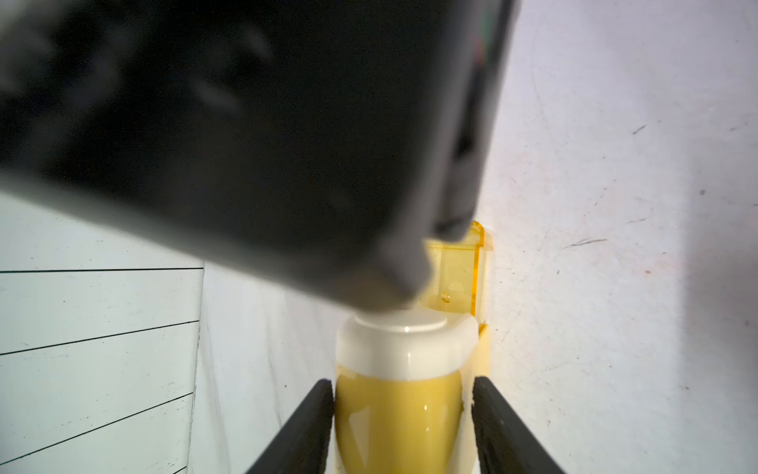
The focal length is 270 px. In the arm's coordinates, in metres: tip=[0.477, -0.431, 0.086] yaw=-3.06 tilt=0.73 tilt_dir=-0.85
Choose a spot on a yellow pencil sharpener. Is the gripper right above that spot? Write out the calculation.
Yellow pencil sharpener: pixel (398, 414)
Going straight down, the gripper lands at: (387, 387)
Offset right in the image: about 0.013 m
Offset up in the image: about 0.002 m
Image right, in the arm's axes = (cos(yaw), sin(yaw)) = (cos(-3.06), sin(-3.06)) = (-0.997, -0.082)
Image up, in the arm's axes = (-sin(yaw), cos(yaw)) = (0.082, -0.997)
Move = offset right * image right + offset up * image up = 0.013 * (-0.997, -0.082) + 0.002 * (0.082, -0.997) = (-0.013, -0.003) m
Goal = tip + move = (0.477, -0.431) + (-0.013, -0.003) = (0.464, -0.434) m
Distance to move = sqrt((-0.013)^2 + (-0.003)^2) = 0.013 m
Lined up (within 0.02 m)? 0.013 < 0.02, so yes
